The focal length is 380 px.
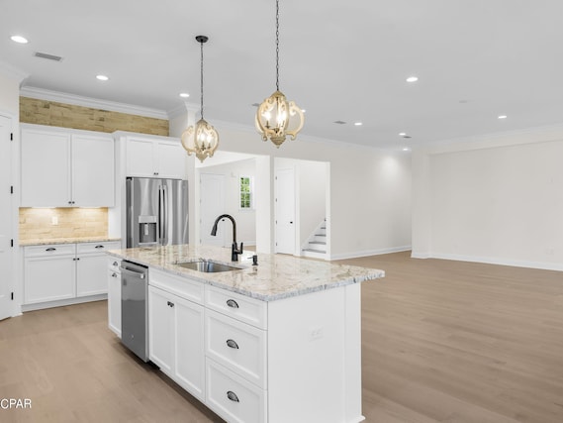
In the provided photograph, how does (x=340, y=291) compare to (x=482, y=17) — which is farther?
(x=482, y=17)

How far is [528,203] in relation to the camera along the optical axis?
26.6ft

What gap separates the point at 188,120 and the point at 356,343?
15.8 feet

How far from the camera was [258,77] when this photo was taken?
4817 millimetres

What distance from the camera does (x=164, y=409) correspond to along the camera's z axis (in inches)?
98.6

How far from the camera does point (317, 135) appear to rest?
8.62m

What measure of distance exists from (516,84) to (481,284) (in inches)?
126

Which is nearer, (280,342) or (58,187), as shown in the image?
(280,342)

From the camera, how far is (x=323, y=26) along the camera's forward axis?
11.4 ft

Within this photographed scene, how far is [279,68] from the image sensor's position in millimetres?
4473

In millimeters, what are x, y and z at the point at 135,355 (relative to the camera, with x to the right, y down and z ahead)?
(-1322, 1294, 3424)

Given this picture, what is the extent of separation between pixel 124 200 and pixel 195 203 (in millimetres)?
1222

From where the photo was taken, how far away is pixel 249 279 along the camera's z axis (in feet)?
7.48

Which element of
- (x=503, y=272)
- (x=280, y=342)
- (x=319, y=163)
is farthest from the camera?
(x=319, y=163)

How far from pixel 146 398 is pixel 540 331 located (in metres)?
3.93

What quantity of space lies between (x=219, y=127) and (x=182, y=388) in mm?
5074

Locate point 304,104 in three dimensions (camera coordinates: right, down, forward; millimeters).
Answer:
(362, -1708, 6098)

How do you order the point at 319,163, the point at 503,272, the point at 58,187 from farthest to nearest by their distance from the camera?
1. the point at 319,163
2. the point at 503,272
3. the point at 58,187

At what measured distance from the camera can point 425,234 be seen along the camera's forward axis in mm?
9724

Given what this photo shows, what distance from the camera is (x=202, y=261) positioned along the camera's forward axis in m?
3.19

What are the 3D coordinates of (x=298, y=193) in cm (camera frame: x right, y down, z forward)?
(44, -47, 1000)

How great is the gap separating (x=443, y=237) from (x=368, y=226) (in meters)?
1.86

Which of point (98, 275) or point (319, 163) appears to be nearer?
point (98, 275)
